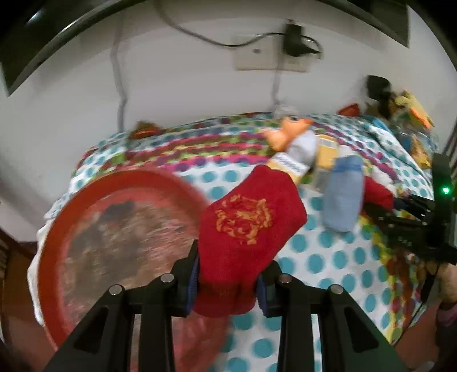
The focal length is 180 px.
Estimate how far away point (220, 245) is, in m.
0.084
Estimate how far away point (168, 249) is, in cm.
20.5
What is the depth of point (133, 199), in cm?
25.6
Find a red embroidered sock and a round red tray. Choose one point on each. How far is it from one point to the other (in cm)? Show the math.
Red embroidered sock: pixel (248, 225), depth ≈ 8.4 cm
Round red tray: pixel (114, 229), depth ≈ 22.6 cm
Difference across the image ≈ 18.4 cm
Depth difference = 22.6 − 8.4 = 14.2 cm
Total distance = √(difference across the image² + depth difference²) = √(18.4² + 14.2²) = 23.2 cm
